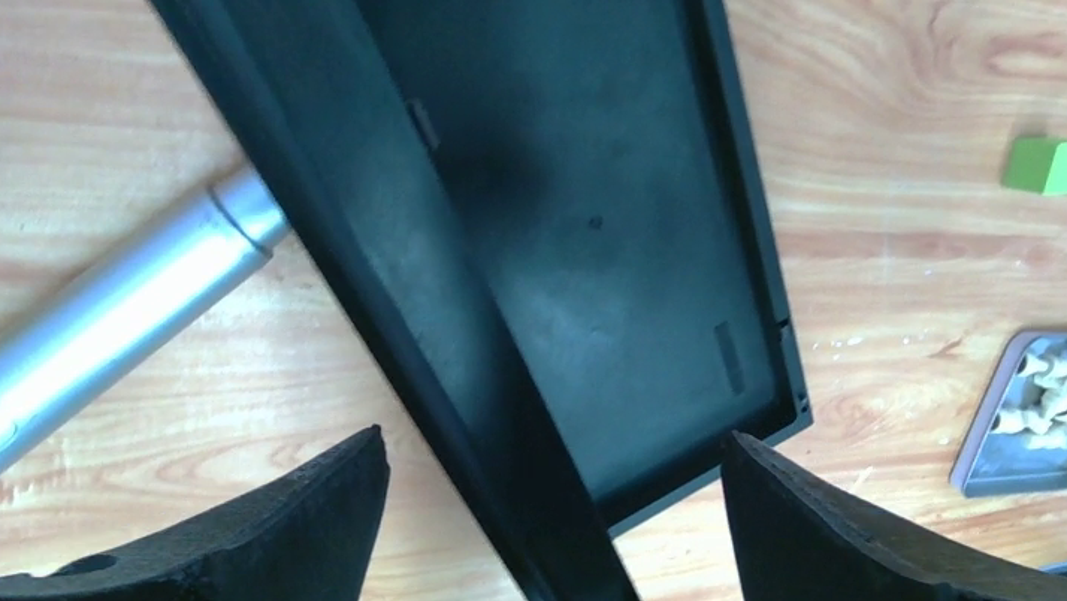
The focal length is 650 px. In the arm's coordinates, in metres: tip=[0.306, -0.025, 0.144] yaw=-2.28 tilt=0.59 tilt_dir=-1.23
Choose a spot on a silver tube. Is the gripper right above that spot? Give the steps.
Silver tube: at (27, 381)
Where the gripper would land: (554, 440)
Offset right in the picture: about -0.141 m
Offset up in the picture: about -0.011 m, ignoring height (the point only appears above the landing spot because of the viewpoint)
Picture right, in the arm's axes = (cos(yaw), sin(yaw)) = (cos(-2.28), sin(-2.28)) = (-0.651, -0.759)
Picture up, in the arm's axes = (-sin(yaw), cos(yaw)) = (0.759, -0.651)
Move = offset right * picture right + offset up * picture up = -0.141 * (-0.651, -0.759) + (-0.011) * (0.759, -0.651) = (0.083, 0.114) m
Target = tip + move = (0.306, -0.025) + (0.083, 0.114) = (0.389, 0.089) m
Length of the move = sqrt(0.083^2 + 0.114^2) = 0.141 m
Lined up (within 0.02 m)? 0.141 >= 0.02, so no
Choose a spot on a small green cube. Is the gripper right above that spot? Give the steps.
Small green cube: at (1048, 165)
Where the gripper would land: (554, 440)
Offset right in the picture: about 0.299 m
Offset up in the picture: about 0.047 m
Picture right, in the arm's axes = (cos(yaw), sin(yaw)) = (cos(-2.28), sin(-2.28)) = (-0.651, -0.759)
Picture up, in the arm's axes = (-sin(yaw), cos(yaw)) = (0.759, -0.651)
Move = offset right * picture right + offset up * picture up = 0.299 * (-0.651, -0.759) + 0.047 * (0.759, -0.651) = (-0.159, -0.258) m
Target = tip + move = (0.306, -0.025) + (-0.159, -0.258) = (0.147, -0.283) m
Length of the move = sqrt((-0.159)^2 + (-0.258)^2) = 0.303 m
Lined up (within 0.02 m)? 0.303 >= 0.02, so no
